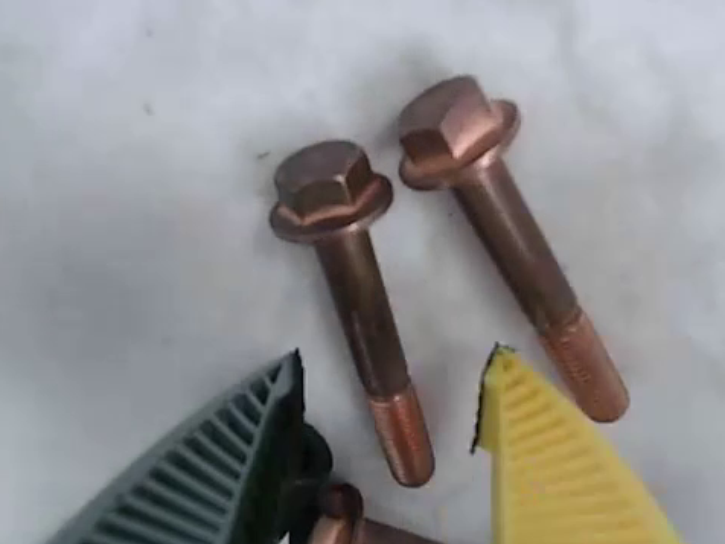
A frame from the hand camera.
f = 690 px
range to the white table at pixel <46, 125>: 115 mm
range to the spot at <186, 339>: 134 mm
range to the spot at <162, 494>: 93 mm
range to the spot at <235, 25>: 107 mm
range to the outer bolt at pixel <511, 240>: 116 mm
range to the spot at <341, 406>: 141 mm
